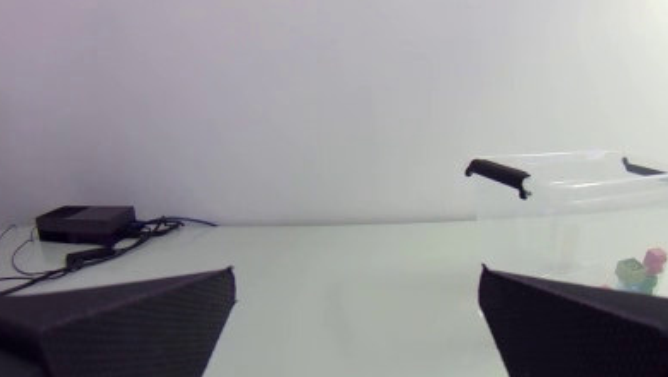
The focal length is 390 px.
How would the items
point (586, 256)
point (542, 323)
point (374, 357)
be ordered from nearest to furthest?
point (542, 323) < point (586, 256) < point (374, 357)

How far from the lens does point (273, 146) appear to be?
2.581 feet

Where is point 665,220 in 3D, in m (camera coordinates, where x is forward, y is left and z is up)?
(0.332, -0.387, -0.041)

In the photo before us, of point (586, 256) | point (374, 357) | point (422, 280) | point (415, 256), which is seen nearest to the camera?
point (586, 256)

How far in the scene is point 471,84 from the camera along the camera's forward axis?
0.727 meters

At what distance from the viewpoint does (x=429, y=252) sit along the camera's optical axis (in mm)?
629

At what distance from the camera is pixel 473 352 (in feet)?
1.171

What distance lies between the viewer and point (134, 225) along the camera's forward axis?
2.544 ft

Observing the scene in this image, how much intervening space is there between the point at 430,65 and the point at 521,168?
0.342 metres

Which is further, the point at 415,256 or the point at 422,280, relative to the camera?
the point at 415,256

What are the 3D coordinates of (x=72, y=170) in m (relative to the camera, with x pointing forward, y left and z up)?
(0.834, 0.672, 0.041)

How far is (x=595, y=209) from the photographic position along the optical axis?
0.970ft

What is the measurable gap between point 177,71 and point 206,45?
8.6 centimetres

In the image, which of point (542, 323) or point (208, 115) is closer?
point (542, 323)

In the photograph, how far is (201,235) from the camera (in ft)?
2.540

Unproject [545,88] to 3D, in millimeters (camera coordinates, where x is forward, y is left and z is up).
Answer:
(714, -445, 211)

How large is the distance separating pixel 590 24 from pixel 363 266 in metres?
0.713

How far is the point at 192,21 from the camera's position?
0.734 metres

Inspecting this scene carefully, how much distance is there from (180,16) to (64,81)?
369 mm

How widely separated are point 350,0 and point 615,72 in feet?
2.040

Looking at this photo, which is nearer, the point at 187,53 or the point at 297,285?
the point at 297,285

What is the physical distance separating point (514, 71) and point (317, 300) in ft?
1.947

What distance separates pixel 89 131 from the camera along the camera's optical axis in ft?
2.647
